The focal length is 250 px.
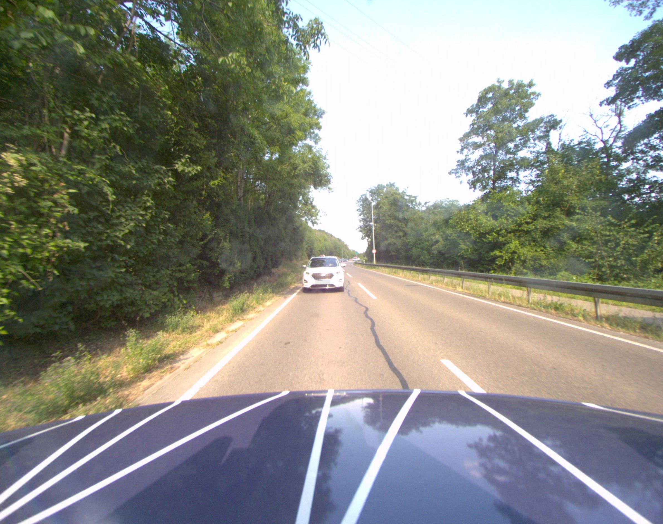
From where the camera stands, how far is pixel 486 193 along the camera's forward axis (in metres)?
23.1

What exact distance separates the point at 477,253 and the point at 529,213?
432cm

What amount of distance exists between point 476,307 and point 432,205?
150ft

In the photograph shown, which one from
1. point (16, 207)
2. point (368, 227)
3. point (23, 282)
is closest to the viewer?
point (16, 207)

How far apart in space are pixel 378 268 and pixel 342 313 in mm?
28090

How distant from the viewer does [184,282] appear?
21.2 feet

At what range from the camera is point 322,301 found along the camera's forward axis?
33.1 feet

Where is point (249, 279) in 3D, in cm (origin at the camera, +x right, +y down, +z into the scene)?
(-349, 73, 1078)

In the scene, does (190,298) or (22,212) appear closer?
(22,212)

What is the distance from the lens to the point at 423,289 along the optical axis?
12.8 meters

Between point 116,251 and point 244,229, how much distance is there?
5329 millimetres

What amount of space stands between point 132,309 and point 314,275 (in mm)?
6989

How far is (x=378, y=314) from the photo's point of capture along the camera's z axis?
7.45 meters

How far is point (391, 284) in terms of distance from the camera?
52.9ft

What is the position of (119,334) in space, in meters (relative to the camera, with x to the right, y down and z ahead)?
(-4.37, 1.50, 5.23)

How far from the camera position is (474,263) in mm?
18819

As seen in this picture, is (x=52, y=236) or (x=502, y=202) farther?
(x=502, y=202)

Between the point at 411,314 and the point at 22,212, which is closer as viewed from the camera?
the point at 22,212

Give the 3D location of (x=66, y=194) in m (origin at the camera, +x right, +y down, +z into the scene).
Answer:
(-3.75, -0.94, 3.60)

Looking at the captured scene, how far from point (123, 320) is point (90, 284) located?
1094 millimetres

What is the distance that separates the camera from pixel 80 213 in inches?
152

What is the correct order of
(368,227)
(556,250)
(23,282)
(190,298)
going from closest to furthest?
(23,282) → (190,298) → (556,250) → (368,227)

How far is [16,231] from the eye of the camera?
2873mm
